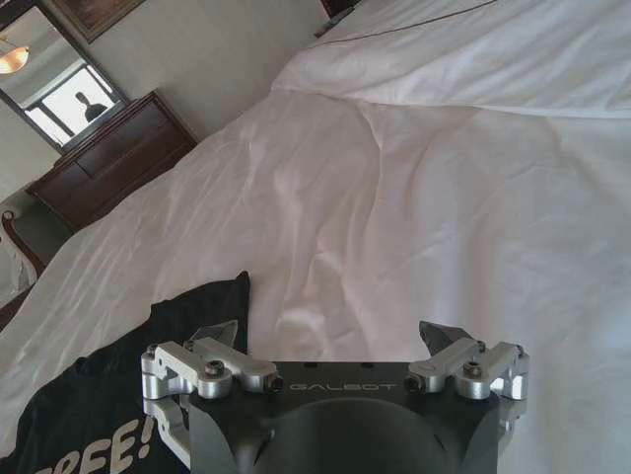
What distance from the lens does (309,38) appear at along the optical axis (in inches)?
129.39

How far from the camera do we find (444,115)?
576mm

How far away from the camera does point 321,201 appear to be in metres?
0.581

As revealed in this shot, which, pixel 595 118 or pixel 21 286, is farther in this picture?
pixel 21 286

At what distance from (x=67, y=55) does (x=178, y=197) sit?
2.595 meters

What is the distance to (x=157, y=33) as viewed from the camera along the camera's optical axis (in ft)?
9.734

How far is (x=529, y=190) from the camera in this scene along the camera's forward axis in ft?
1.215

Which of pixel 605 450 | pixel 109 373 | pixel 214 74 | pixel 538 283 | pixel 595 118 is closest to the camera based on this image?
pixel 605 450

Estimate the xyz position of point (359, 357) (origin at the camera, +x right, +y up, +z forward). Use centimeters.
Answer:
(4.4, -10.5, 34.4)

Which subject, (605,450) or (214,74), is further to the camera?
(214,74)

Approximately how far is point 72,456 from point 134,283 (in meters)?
0.365

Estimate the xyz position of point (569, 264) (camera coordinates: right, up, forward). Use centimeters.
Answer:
(20.2, -1.8, 29.8)

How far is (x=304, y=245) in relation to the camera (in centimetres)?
52.9

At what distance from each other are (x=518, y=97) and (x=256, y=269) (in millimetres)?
409

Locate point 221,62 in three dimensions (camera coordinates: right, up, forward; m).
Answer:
(-0.740, 1.474, 3.179)

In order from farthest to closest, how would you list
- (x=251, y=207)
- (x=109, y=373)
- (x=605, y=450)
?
1. (x=251, y=207)
2. (x=109, y=373)
3. (x=605, y=450)

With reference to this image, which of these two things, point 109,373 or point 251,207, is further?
point 251,207

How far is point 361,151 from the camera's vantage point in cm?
63.0

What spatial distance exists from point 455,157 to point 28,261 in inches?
120.49

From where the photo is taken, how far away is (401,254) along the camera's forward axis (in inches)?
15.56

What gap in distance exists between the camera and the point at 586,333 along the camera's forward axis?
258mm

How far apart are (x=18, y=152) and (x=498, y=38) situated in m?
3.556

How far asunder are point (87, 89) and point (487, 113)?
3.277m
